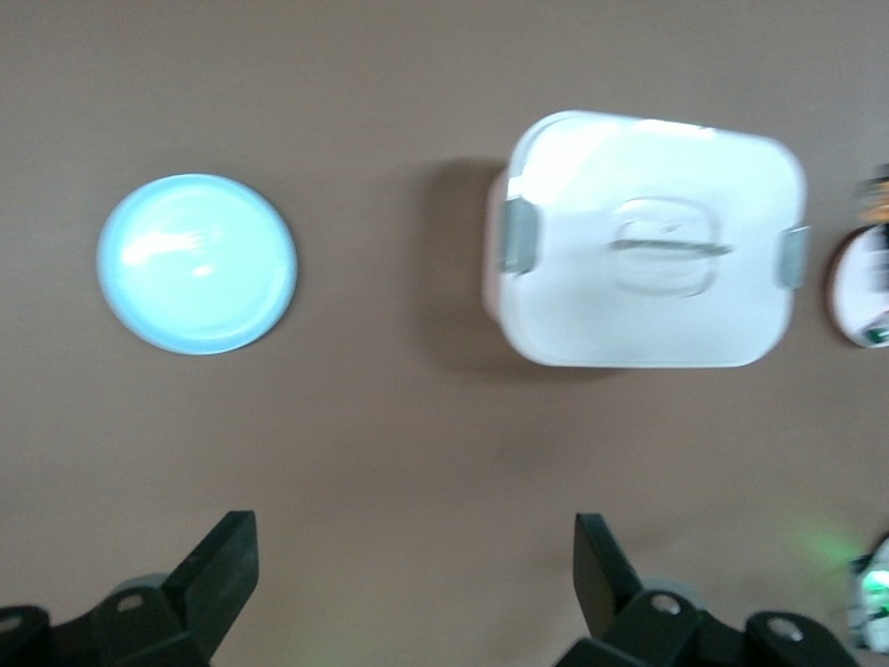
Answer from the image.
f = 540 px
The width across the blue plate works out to 194 millimeters.
